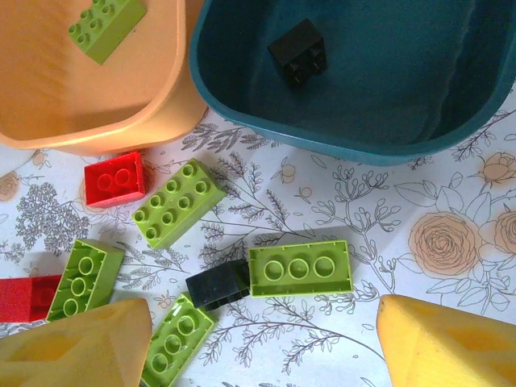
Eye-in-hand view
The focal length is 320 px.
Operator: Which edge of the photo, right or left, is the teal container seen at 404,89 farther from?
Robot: left
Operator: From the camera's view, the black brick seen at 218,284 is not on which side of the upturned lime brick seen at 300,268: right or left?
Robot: right
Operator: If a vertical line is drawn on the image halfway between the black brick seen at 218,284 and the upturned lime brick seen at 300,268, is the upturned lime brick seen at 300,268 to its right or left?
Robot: right
